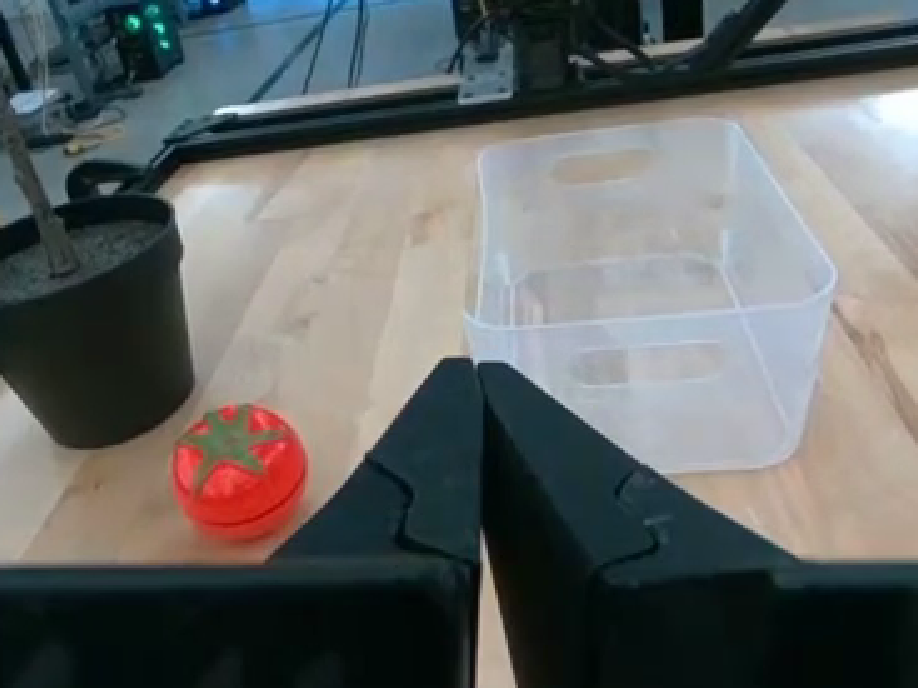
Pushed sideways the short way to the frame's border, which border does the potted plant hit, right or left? left
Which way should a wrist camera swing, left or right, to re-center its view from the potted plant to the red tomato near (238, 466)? right
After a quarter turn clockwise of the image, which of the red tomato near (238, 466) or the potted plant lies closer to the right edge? the potted plant
